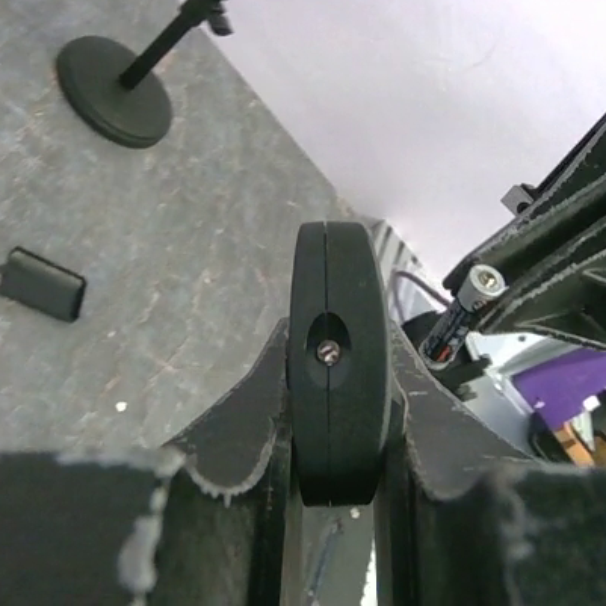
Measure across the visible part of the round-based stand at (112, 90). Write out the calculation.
Real size ≈ 11.3 cm
Edges: (66, 44), (160, 138)
Apparent size = √((160 − 66)² + (138 − 44)²) = 133 px
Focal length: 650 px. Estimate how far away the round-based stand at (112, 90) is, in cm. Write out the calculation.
Depth = focal length × real size / apparent size = 650 × 11.3 / 133 = 55.2 cm
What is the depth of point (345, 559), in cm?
55.6
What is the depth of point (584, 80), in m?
0.770
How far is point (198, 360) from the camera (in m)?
0.540
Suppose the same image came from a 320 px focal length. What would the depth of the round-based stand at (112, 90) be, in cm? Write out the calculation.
Depth = focal length × real size / apparent size = 320 × 11.3 / 133 = 27.2 cm
